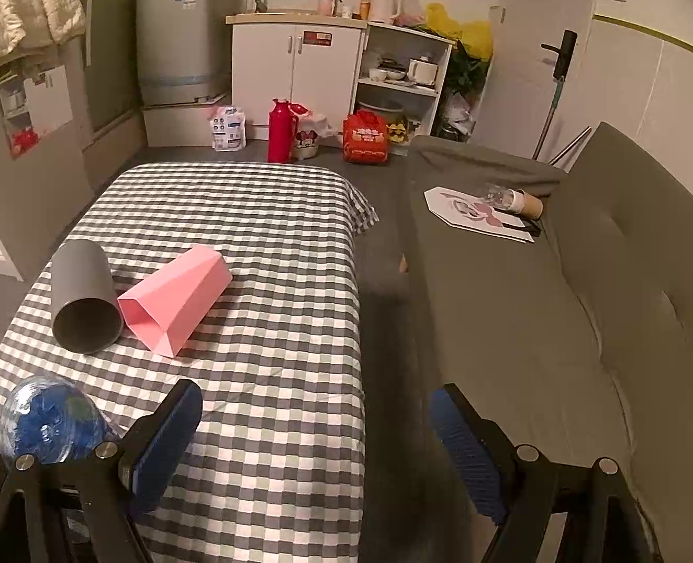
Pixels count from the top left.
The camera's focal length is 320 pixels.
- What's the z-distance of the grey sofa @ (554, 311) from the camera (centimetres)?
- 67.4 cm
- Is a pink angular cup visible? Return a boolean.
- true
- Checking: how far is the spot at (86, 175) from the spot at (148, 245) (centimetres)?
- 135.8 cm
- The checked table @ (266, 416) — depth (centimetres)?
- 22.8 cm
